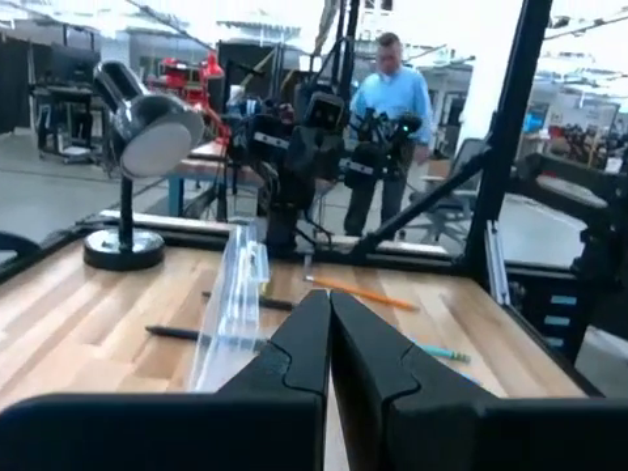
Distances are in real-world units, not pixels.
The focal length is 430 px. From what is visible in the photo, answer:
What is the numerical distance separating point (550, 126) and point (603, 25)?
97.7 centimetres

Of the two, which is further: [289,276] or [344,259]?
[344,259]

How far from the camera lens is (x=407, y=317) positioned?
611mm

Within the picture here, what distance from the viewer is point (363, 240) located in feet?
2.578

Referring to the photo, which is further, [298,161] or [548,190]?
[548,190]

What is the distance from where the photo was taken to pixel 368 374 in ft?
0.223

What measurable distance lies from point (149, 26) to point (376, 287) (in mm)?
4536

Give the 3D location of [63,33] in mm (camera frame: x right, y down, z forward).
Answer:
(-2616, -2110, 4280)

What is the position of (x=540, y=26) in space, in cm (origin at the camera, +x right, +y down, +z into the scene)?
(35.0, -32.3, 66.8)

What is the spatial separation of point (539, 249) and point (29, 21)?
5.465 meters

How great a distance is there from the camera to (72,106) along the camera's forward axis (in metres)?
4.639

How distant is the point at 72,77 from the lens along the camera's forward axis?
4438mm

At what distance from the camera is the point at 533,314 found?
0.821 m

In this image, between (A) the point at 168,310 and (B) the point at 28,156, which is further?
(B) the point at 28,156

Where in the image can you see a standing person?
(387, 111)

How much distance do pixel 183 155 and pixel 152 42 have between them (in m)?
4.425

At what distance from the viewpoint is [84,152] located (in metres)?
4.814

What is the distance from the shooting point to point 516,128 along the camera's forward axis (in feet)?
2.361
